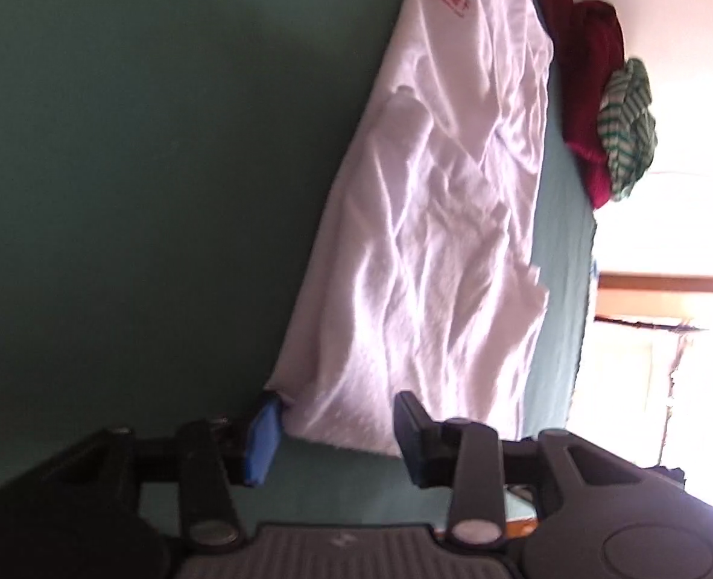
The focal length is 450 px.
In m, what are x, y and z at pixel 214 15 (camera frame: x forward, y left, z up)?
(0.130, 0.049, 0.096)

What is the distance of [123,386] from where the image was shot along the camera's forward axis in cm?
11.3

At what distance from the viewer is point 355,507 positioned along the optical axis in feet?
0.654

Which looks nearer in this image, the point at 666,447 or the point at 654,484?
the point at 654,484

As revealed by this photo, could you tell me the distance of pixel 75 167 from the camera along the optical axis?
0.327 feet

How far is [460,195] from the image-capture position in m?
0.218

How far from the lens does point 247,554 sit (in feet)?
0.179

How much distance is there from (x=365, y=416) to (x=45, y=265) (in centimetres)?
11.6

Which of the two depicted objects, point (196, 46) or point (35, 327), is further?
point (196, 46)

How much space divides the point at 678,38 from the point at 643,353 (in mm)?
2219

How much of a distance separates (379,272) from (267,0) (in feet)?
0.384

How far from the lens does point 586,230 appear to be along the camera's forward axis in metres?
0.622

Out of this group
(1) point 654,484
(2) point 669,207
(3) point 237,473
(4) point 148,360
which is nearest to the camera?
(1) point 654,484

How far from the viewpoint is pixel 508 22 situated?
0.309 metres

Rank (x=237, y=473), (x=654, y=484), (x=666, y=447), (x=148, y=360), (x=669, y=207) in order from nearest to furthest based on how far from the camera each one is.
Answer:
1. (x=654, y=484)
2. (x=237, y=473)
3. (x=148, y=360)
4. (x=669, y=207)
5. (x=666, y=447)

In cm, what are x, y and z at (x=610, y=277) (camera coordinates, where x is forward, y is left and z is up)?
(149.8, -96.0, 4.9)

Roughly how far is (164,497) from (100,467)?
51mm

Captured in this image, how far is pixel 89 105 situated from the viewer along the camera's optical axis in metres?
0.101

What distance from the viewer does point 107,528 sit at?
0.054 metres

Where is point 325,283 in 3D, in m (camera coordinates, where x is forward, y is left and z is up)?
(0.159, 0.011, 0.002)

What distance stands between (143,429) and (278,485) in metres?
0.064

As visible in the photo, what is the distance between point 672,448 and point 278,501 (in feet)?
8.782
